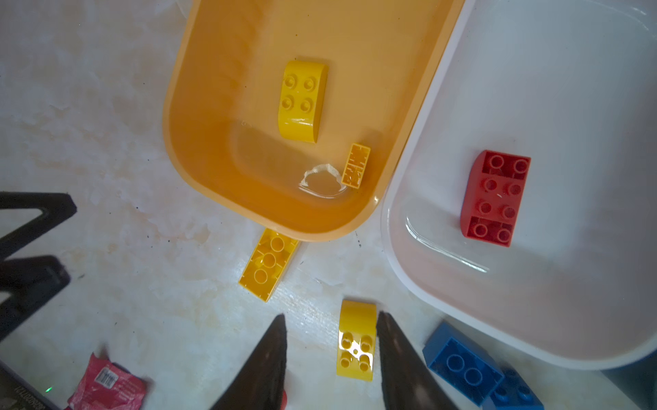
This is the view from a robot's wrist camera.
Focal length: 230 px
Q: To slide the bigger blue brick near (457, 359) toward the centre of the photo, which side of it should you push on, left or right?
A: right
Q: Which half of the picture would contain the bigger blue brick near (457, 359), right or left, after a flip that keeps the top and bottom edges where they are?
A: left
